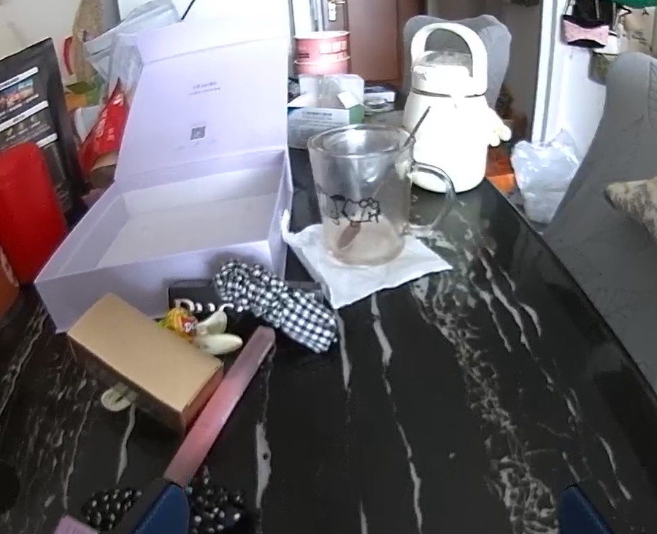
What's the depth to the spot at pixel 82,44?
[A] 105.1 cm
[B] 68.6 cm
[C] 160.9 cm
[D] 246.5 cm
B
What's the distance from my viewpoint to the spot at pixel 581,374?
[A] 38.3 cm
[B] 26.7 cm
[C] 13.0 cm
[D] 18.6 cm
B
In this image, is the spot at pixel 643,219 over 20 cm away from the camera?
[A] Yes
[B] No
A
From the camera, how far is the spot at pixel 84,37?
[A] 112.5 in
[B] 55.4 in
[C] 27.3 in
C
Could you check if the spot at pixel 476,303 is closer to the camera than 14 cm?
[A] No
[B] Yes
A
